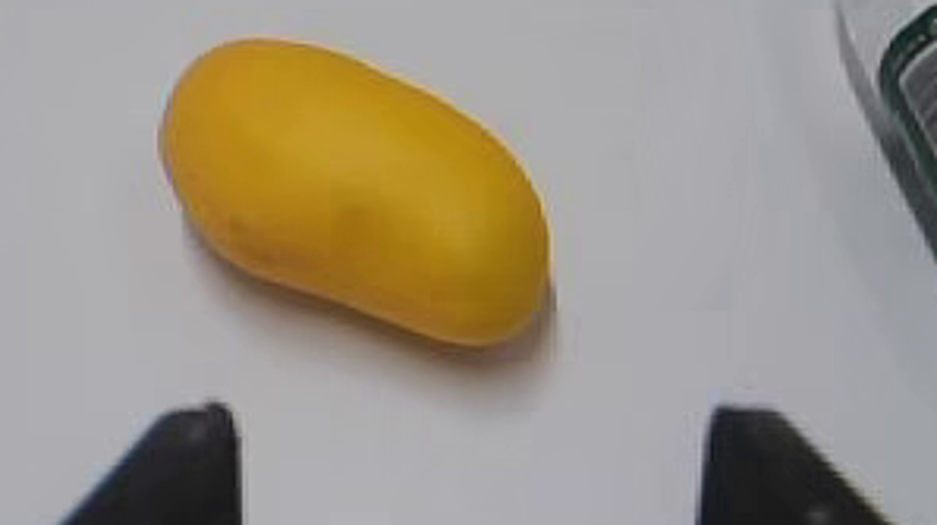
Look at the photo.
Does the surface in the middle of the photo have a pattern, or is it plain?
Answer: It is plain, with no clear pattern on it.
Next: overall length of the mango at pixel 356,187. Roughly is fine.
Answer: 11 cm
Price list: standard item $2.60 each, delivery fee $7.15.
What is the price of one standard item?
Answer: $2.60
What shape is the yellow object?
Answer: It is a rounded oblong, a bit like a bean or a potato.
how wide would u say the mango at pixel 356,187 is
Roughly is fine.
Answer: 6 cm
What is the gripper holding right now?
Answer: Nothing, it's empty.
